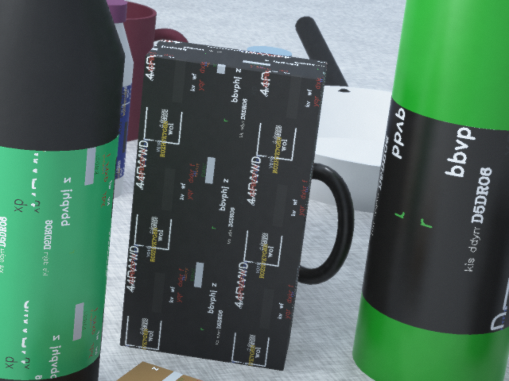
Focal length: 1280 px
<question>Could you estimate how far the box at (220, 202) is from the camera?</question>
<answer>approx. 68.4 cm</answer>
<question>If you measured straight from the box at (220, 202) to the surface at (464, 143) with a ruler, what would you get?</question>
<answer>approx. 13.2 cm</answer>
<question>need distance the surface at (421, 219) to the surface at (159, 18)</question>
<answer>approx. 96.7 cm</answer>
